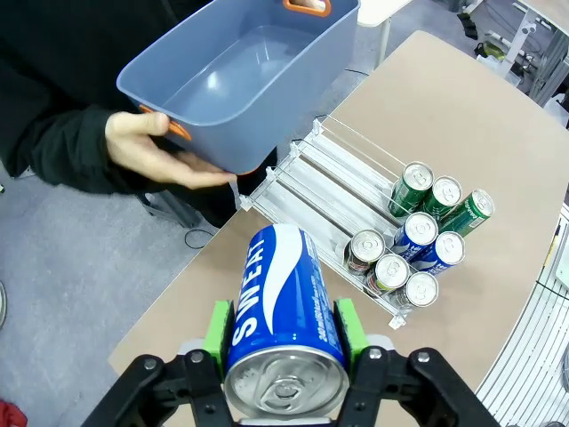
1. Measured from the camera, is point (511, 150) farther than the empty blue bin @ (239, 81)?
yes
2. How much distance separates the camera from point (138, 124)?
approx. 12.2in
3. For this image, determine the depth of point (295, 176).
approx. 25.4in
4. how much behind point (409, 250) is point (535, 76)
approx. 47.3in
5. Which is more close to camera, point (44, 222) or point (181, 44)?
point (181, 44)
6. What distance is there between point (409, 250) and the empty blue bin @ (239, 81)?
approx. 14.4in
